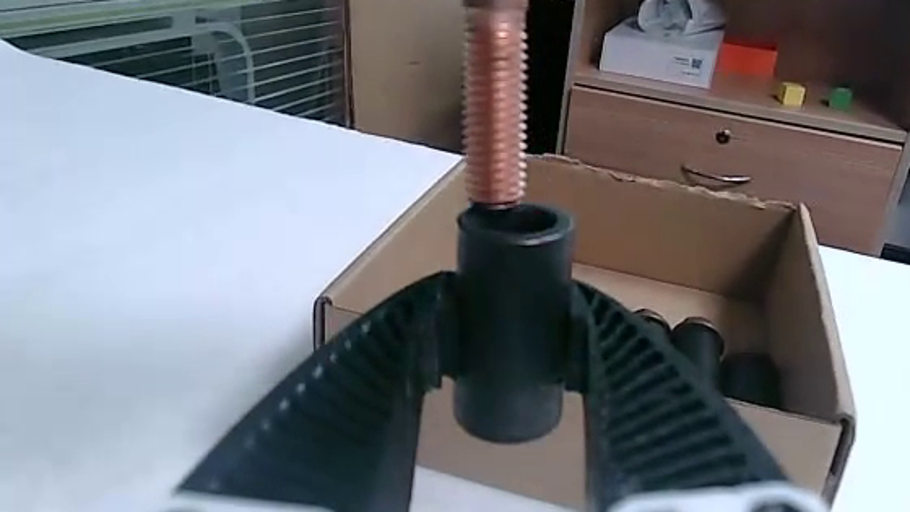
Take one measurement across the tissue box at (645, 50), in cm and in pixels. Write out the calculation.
Physical span ≈ 16.2 cm
Endpoints: (603, 46), (716, 59)
Span in pixels = √((716 − 603)² + (59 − 46)²) = 114 px
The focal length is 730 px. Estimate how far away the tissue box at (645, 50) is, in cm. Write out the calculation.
Depth = focal length × physical span ÷ span in pixels = 730 × 16.2 ÷ 114 = 103.7 cm
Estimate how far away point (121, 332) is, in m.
0.268
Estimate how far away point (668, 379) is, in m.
0.103
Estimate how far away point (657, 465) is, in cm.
8.7
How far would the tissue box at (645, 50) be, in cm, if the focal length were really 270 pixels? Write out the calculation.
Depth = focal length × physical span ÷ span in pixels = 270 × 16.2 ÷ 114 = 38.4 cm
